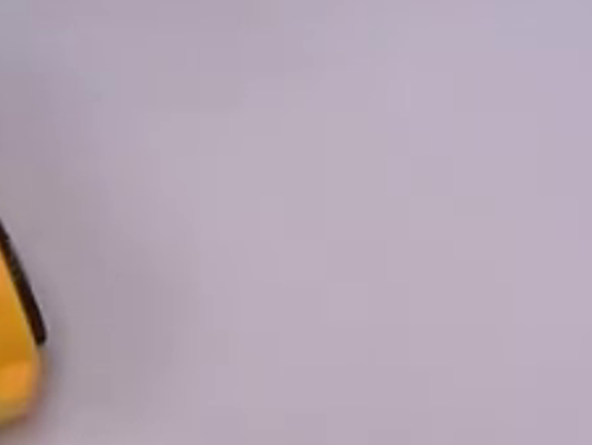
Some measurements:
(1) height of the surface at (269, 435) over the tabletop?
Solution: 0.0 centimeters
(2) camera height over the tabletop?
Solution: 18.5 centimeters
